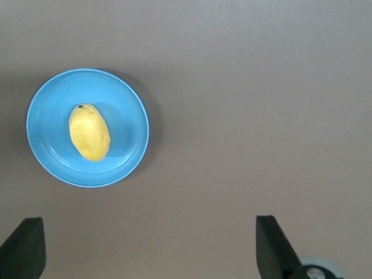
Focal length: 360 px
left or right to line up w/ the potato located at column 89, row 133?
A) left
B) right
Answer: A
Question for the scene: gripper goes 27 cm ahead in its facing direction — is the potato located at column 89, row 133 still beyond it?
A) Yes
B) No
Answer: A
